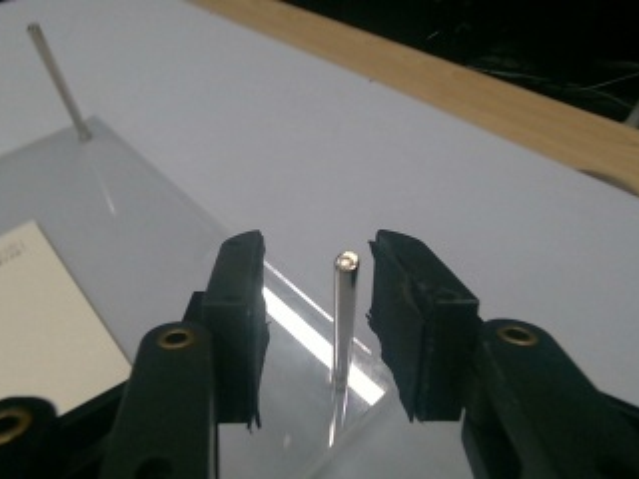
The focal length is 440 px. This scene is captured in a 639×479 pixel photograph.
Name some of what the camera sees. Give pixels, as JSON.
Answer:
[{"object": "thin metal pin", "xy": [344, 320]}, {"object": "clear acrylic plate", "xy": [58, 188]}]

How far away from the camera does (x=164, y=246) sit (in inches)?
7.93

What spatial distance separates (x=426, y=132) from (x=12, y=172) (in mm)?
247

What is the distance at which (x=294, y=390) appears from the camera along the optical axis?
0.16 meters

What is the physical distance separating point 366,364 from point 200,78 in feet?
0.81

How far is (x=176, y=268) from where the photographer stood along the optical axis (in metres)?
0.19

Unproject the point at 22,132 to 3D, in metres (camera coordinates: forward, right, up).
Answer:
(0.266, -0.194, 0.070)

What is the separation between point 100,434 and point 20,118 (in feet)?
0.97

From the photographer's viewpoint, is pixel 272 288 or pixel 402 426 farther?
pixel 272 288

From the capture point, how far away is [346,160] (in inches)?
9.78

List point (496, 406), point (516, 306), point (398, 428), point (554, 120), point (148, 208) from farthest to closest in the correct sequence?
1. point (554, 120)
2. point (148, 208)
3. point (516, 306)
4. point (398, 428)
5. point (496, 406)

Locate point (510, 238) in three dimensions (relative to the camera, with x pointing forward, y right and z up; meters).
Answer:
(0.210, 0.088, 0.000)

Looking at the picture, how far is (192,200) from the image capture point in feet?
0.73

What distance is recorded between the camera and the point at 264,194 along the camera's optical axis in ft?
0.75

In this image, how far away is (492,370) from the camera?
66mm

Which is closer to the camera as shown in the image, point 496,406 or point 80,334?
point 496,406

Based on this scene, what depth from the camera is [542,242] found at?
0.685ft

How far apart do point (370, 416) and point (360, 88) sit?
0.23 m
